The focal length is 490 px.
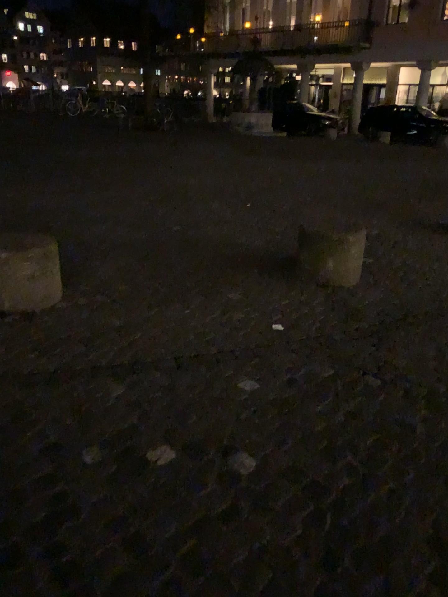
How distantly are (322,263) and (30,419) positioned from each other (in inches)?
88.8

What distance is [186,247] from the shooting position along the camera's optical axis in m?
4.34

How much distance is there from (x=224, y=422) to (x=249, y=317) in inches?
43.2

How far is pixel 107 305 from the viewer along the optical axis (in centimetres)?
320

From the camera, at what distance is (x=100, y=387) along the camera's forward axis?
233cm

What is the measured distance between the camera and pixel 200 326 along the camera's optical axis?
2963mm

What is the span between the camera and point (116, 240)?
14.7 ft

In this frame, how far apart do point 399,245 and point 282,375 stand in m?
2.62

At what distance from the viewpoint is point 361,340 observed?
9.40ft

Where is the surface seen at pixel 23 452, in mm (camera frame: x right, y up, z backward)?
(-763, -613, -1888)

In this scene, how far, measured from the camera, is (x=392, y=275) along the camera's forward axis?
3.85 m

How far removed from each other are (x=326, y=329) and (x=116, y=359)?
1.26m

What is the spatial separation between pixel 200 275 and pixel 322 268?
90cm

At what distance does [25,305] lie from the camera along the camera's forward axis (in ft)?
10.1

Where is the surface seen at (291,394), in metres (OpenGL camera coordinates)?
(0.32, -0.47, -2.29)

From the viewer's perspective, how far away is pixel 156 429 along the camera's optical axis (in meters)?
2.02

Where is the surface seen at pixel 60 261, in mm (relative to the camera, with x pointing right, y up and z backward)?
(-1293, 245, -3936)
